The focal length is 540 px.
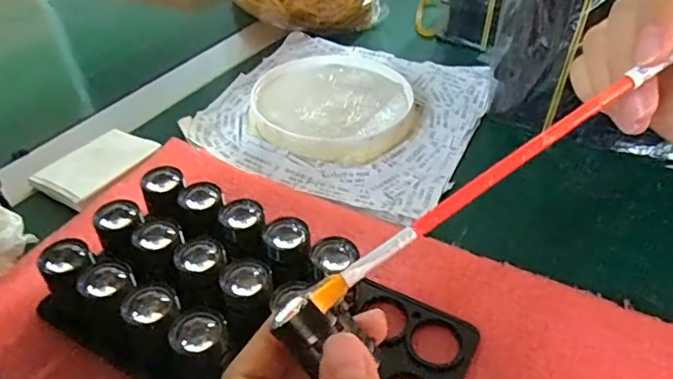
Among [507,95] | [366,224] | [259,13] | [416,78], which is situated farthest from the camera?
[259,13]

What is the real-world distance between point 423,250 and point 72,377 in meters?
0.183

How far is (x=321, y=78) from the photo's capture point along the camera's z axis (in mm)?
431

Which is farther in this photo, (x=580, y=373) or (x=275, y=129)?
(x=275, y=129)

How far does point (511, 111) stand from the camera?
0.399 m

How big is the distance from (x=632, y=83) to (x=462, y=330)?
0.431 ft

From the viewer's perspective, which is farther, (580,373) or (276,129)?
(276,129)

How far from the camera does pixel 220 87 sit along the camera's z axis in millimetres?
449

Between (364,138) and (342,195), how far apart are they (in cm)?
4.6

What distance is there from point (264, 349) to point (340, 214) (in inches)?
5.69

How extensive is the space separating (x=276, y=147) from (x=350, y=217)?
90 mm

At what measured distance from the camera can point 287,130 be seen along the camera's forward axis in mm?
374

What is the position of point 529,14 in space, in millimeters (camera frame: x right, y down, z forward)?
(123, -111, 347)

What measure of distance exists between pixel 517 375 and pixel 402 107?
0.691ft

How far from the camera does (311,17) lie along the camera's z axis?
0.505 metres

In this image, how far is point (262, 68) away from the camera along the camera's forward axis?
1.540 ft

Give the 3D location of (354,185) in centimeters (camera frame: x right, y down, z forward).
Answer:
(1.2, -0.3, 35.4)

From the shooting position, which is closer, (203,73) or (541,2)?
(541,2)

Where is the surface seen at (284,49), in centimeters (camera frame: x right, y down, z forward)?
(-4.7, -12.6, 49.3)

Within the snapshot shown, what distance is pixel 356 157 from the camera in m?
0.369

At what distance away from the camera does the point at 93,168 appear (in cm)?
35.9

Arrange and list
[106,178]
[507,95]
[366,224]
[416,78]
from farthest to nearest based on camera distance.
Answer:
[416,78] → [507,95] → [106,178] → [366,224]

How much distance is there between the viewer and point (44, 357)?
0.254 metres
